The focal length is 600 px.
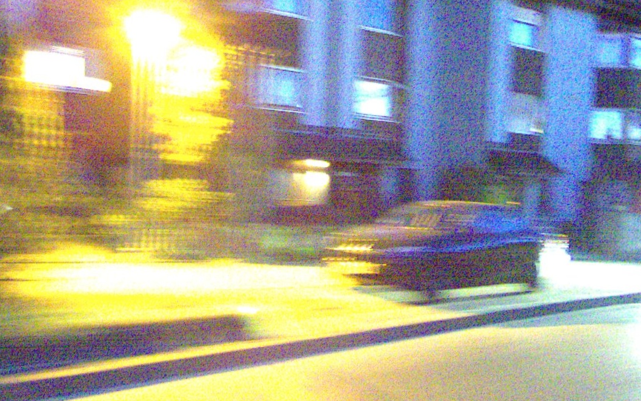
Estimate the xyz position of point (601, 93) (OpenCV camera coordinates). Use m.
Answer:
(10.06, -3.73, 23.68)

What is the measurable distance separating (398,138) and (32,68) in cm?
1286

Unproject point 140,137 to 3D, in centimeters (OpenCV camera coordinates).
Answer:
(-409, -139, 1318)

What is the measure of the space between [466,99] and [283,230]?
33.5 feet

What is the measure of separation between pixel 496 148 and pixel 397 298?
12270 mm

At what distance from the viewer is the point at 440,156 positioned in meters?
21.2

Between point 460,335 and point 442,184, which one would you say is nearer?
point 460,335

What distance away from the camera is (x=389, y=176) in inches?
771

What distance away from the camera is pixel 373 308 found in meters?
8.05

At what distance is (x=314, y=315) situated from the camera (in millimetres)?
7330

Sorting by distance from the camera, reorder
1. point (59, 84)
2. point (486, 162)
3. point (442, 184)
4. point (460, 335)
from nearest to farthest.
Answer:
1. point (460, 335)
2. point (59, 84)
3. point (486, 162)
4. point (442, 184)

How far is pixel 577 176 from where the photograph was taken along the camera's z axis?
76.6 ft

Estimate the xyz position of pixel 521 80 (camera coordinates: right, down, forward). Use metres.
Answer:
(6.36, -3.70, 20.56)

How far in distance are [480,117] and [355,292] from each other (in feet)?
39.9

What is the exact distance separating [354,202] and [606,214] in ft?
27.5

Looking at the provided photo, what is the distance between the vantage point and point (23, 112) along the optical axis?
925 centimetres

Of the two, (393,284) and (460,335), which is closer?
(460,335)

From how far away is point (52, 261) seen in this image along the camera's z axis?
576 cm

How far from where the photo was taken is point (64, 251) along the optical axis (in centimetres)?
571

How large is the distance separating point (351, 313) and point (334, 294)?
132 cm

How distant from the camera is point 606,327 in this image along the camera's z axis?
855 centimetres

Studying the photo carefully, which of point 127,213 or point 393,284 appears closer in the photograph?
point 393,284

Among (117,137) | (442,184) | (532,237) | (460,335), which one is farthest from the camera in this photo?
(442,184)
